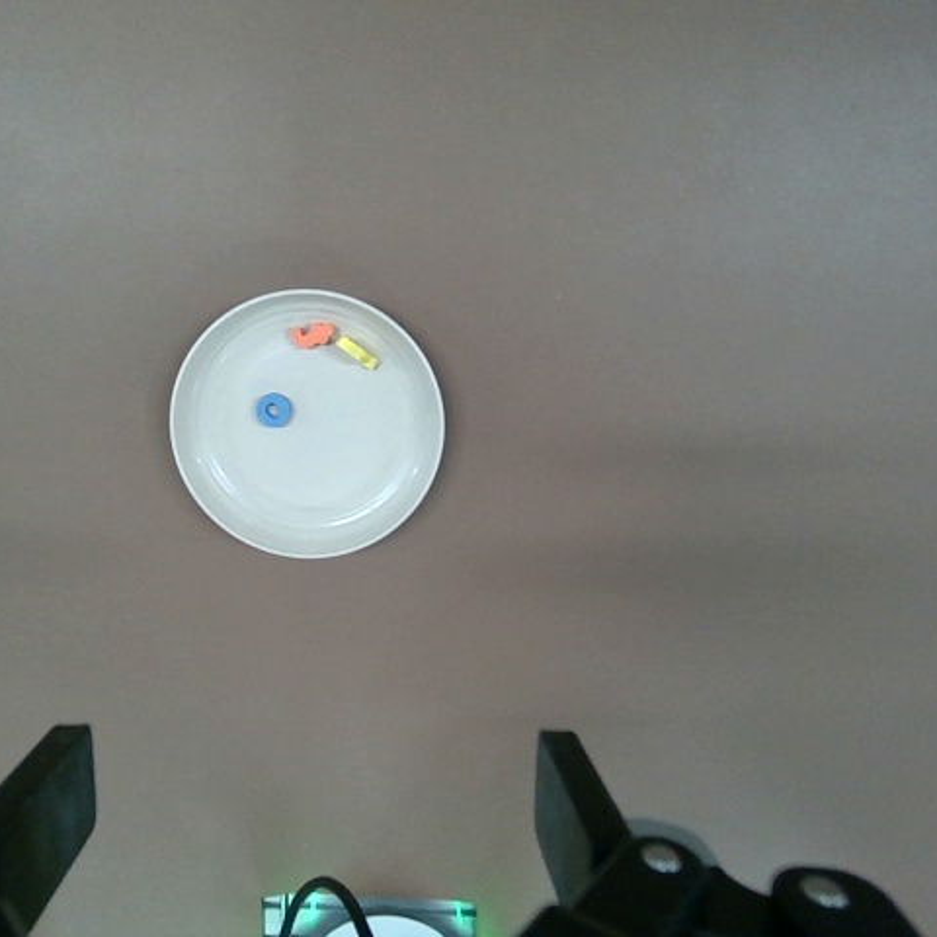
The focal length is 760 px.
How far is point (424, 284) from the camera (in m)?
0.543
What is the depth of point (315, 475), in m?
0.577
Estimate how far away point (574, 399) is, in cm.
56.2
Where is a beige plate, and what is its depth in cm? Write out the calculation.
Position in the image: (233, 498)
Edges: (170, 424), (444, 424)
Span in the image = 444 − 170 = 274 px
True span ≈ 19.8 cm
Depth = focal length × true span / span in the image = 760 × 19.8 / 274 = 54.9 cm
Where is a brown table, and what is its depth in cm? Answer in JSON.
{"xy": [719, 293], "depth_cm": 54.0}
